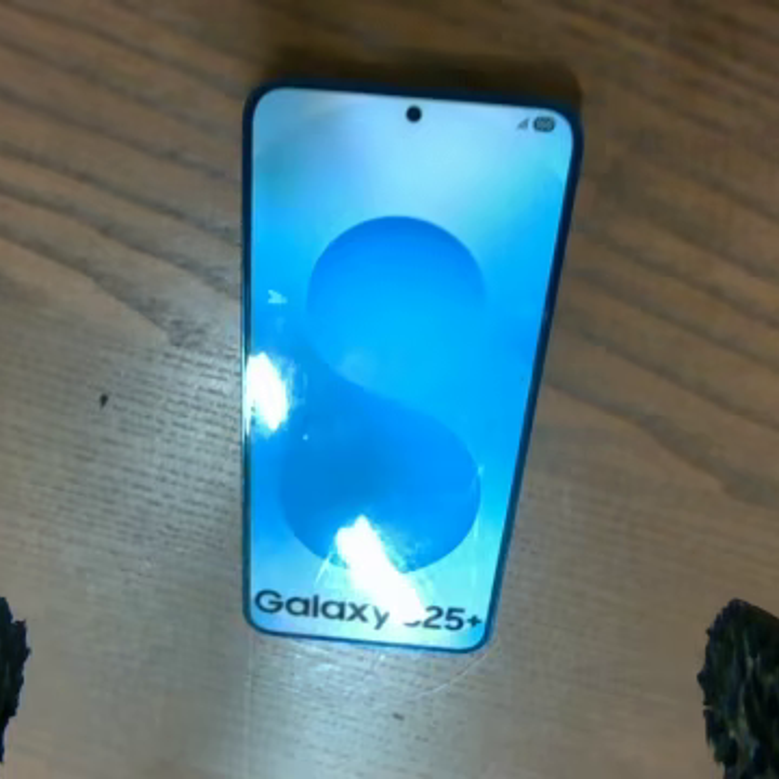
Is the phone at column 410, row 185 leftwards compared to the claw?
No
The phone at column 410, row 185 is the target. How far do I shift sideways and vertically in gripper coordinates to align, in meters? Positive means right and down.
(0.010, -0.044)
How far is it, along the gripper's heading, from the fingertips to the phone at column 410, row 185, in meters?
0.093
